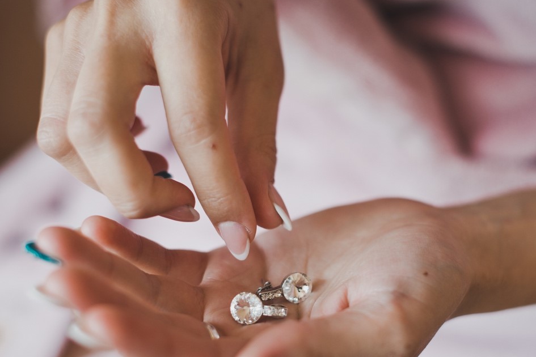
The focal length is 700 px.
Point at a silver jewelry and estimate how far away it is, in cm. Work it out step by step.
Location: (253, 309)
Opposite edges: (229, 306), (287, 312)
Apparent span = sqrt((287 - 229)^2 + (312 - 306)^2) = 58 px
True span ≈ 2.0 cm
Distance from the camera = focal length * true span / apparent span = 700 * 2.0 / 58 = 24.1 cm
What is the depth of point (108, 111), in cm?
20.5
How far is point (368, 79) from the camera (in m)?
0.326
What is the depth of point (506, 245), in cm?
27.3
